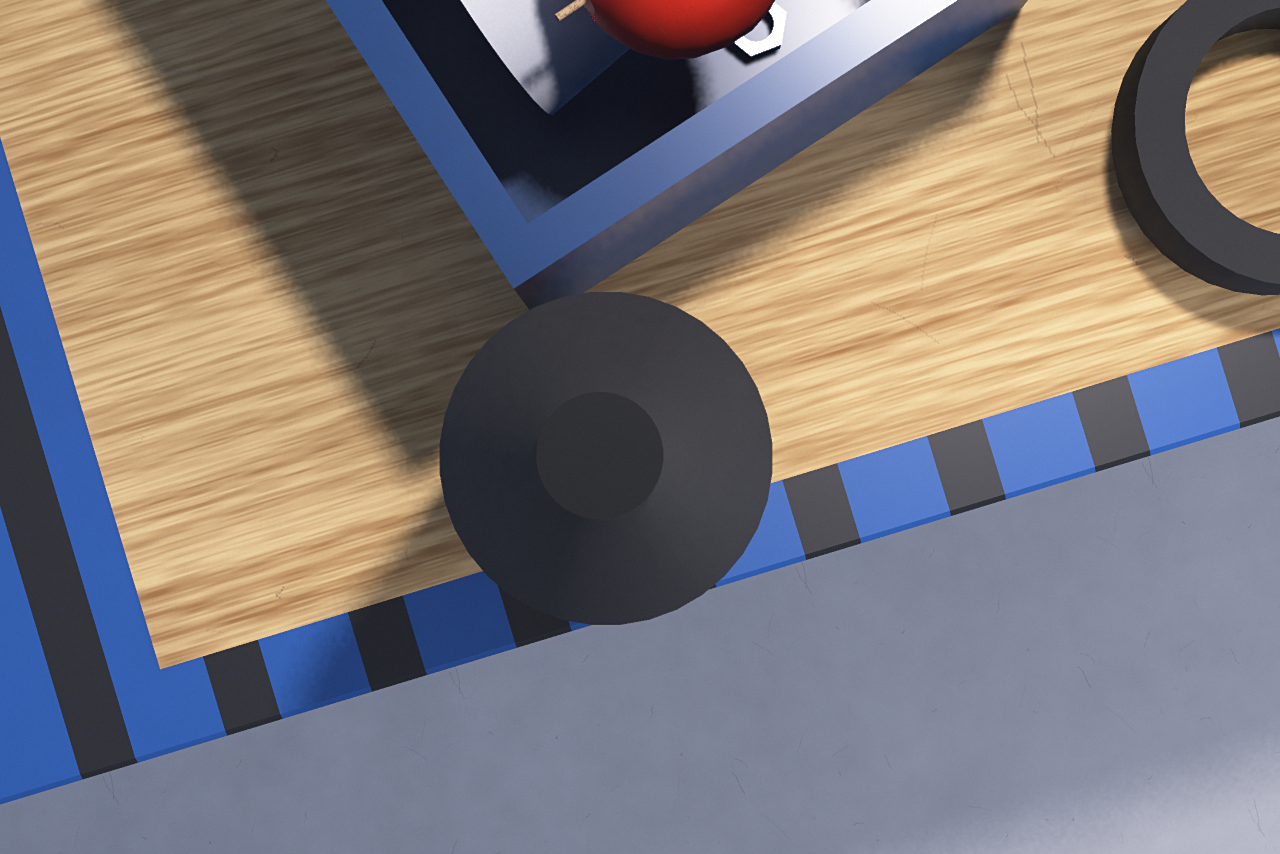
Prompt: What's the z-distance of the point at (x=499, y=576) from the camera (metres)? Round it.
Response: 0.74

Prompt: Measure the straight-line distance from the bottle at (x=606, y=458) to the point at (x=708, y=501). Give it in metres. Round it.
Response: 0.06

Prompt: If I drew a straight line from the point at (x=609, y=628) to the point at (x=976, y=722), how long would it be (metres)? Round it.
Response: 0.24

